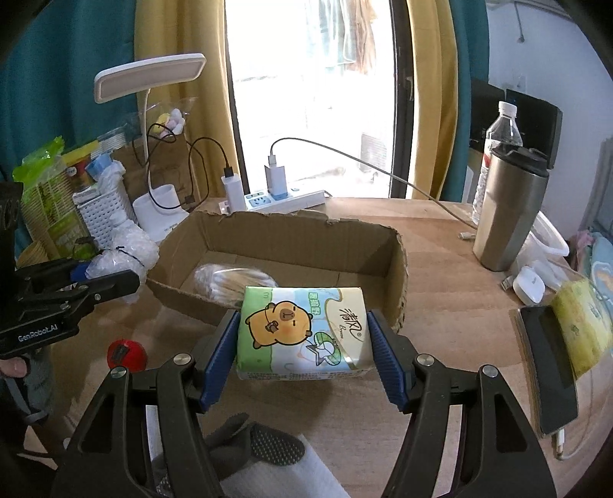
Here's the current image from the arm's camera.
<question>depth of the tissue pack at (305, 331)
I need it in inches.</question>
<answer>4.1 in</answer>
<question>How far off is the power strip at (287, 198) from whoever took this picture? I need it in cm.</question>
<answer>40.3 cm</answer>
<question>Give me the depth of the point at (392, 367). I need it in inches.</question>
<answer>2.9 in</answer>
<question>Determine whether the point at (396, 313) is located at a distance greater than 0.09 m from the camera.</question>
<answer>Yes</answer>
